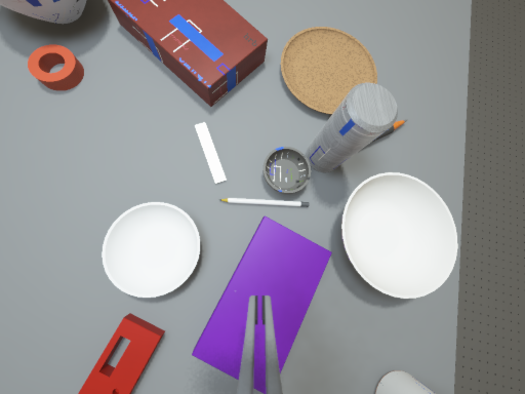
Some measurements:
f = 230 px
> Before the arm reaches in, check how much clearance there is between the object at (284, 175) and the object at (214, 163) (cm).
5.3 cm
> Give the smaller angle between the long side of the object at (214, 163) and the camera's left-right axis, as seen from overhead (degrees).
69°
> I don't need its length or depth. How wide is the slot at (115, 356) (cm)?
1.3 cm
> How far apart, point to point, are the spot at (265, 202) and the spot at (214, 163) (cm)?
9.0 cm
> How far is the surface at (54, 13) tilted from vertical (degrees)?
34°
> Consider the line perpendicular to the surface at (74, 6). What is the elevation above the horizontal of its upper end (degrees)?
35°
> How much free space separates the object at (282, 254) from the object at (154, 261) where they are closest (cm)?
4.5 cm
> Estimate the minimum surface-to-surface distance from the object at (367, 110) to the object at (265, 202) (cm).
5.0 cm
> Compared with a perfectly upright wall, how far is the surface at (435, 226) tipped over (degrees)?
31°
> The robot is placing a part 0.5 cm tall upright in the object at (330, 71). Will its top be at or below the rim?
yes
